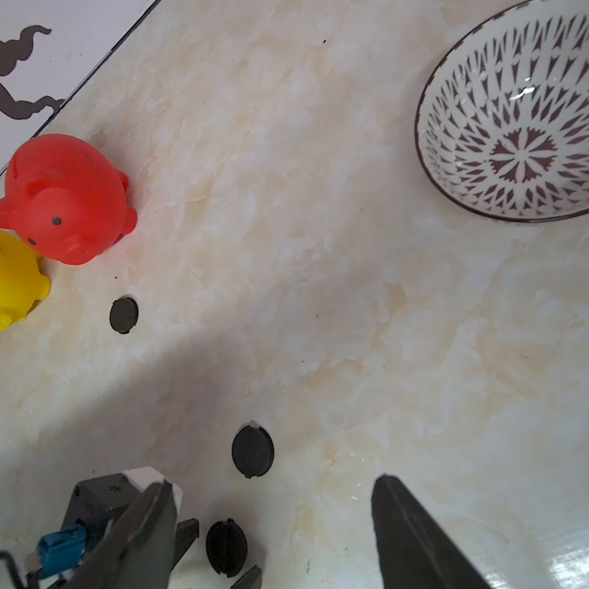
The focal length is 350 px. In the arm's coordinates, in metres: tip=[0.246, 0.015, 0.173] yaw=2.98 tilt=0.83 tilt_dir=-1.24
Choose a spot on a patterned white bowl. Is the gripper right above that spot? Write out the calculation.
Patterned white bowl: at (560, 109)
Where the gripper would land: (388, 439)
Gap right in the image ~ 0.118 m
Gap up in the image ~ 0.180 m
Image right, in the arm's axes = (cos(yaw), sin(yaw)) = (cos(2.98), sin(2.98)) = (-0.987, 0.161)
Image up, in the arm's axes = (-sin(yaw), cos(yaw)) = (-0.161, -0.987)
Move = gap right * image right + gap up * image up = 0.118 * (-0.987, 0.161) + 0.180 * (-0.161, -0.987) = (-0.145, -0.159) m
Goal = tip + move = (0.246, 0.015) + (-0.145, -0.159) = (0.101, -0.144) m
Distance to move = sqrt((-0.145)**2 + (-0.159)**2) = 0.215 m
Lined up (within 0.02 m)? 0.215 >= 0.02, so no
